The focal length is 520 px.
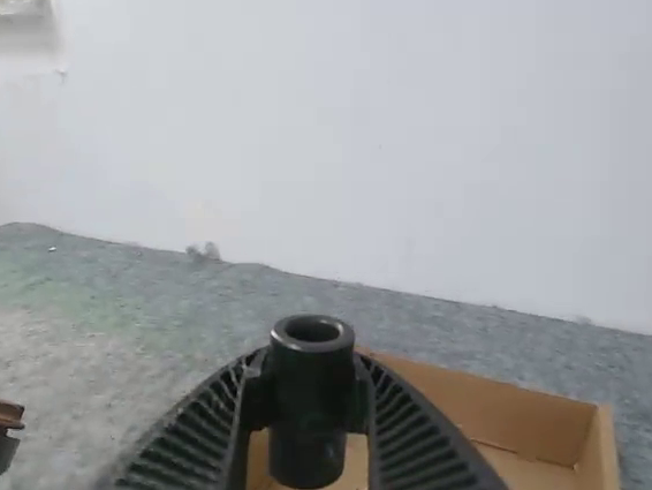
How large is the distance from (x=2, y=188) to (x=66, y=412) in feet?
1.50

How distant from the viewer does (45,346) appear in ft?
1.23

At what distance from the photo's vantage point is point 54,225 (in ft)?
2.06

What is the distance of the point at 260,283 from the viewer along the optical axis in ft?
1.54

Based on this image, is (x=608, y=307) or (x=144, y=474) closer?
(x=144, y=474)

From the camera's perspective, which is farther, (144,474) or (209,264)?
(209,264)

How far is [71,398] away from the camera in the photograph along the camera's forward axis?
0.31m

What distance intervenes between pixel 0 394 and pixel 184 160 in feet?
0.88

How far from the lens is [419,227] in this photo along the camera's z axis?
1.403 feet

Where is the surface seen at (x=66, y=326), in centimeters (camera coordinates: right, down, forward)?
(-19.6, 6.2, 40.0)

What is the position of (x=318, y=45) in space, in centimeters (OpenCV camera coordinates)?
(-0.6, -16.0, 42.2)

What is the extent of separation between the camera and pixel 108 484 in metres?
0.08

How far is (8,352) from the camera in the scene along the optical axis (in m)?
0.37

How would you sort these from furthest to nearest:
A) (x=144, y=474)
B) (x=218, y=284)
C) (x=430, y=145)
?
(x=218, y=284)
(x=430, y=145)
(x=144, y=474)

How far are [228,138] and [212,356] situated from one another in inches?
8.56

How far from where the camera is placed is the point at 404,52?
39.4cm

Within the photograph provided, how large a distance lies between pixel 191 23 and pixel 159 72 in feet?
0.19
